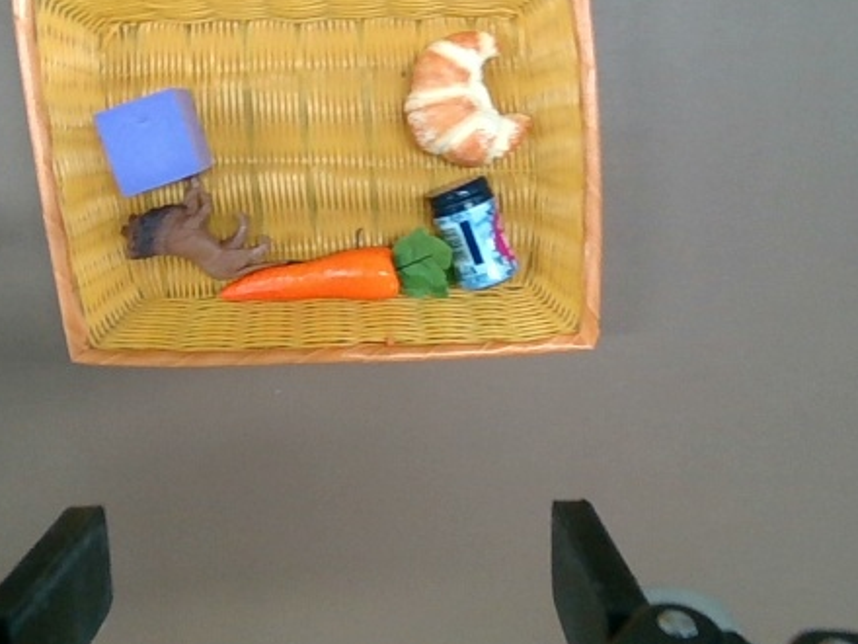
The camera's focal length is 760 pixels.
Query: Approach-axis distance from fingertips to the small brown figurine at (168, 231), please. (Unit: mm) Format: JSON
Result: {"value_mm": 407}
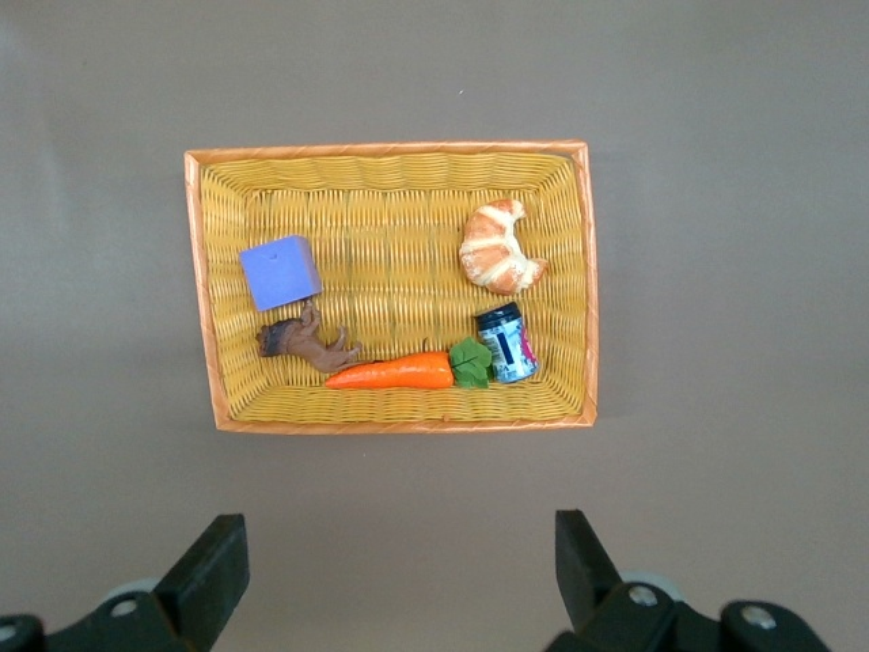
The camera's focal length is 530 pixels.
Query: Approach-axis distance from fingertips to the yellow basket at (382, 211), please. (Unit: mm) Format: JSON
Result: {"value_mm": 420}
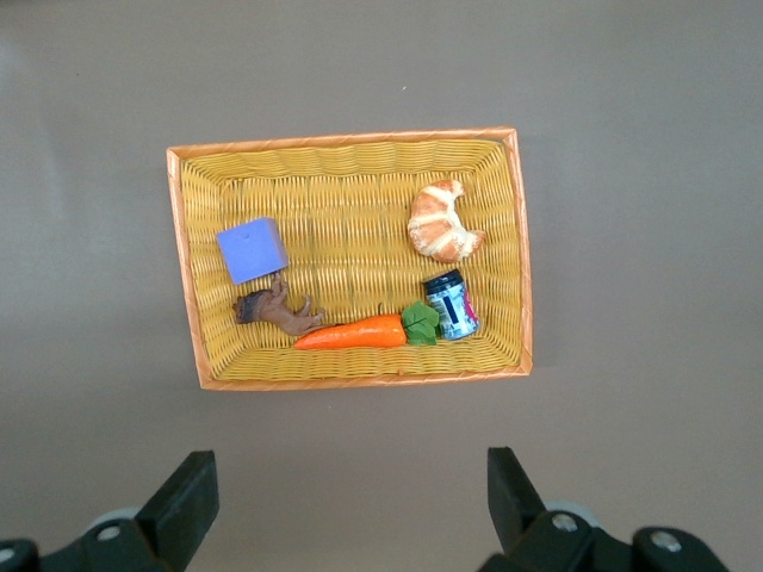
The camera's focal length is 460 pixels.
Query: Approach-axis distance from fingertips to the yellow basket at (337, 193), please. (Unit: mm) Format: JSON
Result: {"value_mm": 424}
